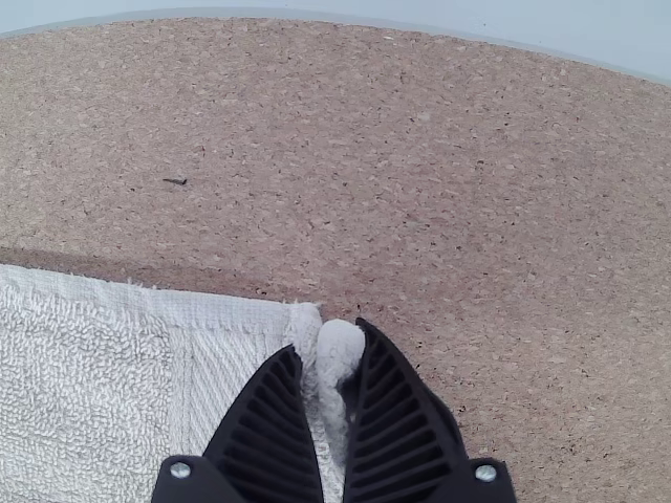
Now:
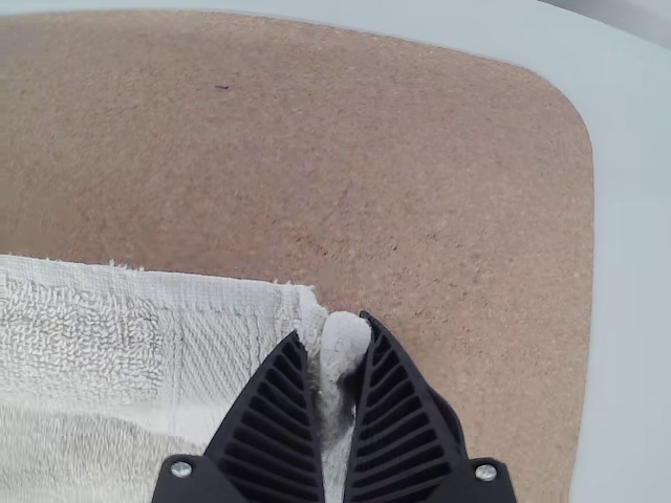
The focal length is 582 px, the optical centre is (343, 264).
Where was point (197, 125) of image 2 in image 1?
[133, 269]
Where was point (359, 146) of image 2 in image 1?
[443, 296]
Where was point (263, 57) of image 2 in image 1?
[242, 110]
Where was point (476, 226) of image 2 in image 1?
[634, 419]
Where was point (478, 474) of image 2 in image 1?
on the gripper
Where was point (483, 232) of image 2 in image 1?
[643, 425]
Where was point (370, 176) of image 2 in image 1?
[466, 357]
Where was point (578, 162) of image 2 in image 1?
out of view
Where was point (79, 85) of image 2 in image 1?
out of view
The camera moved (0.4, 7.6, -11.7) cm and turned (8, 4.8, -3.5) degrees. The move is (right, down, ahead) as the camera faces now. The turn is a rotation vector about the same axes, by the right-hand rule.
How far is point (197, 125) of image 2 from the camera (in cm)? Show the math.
In image 1: (133, 269)
Lens distortion: too large to triangulate
Estimated depth ≈ 23.9 cm
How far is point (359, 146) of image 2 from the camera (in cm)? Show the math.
In image 1: (443, 296)
Lens distortion: small
With the camera's turn undone = (443, 296) rotated by (-8, -4.8, 3.5) degrees = (390, 383)
Disparity in y = 383 - 146 = 237 px
Pixels from centre = 383 - 264 = 119 px
Depth = (focal length · move down - pixels from centre · move ahead) / disparity = (582 · 7.6 - 119 · (-11.7)) / 237 = (4423.2 - (-1392.3)) / 237 = 5815.5 / 237 = 24.5 cm
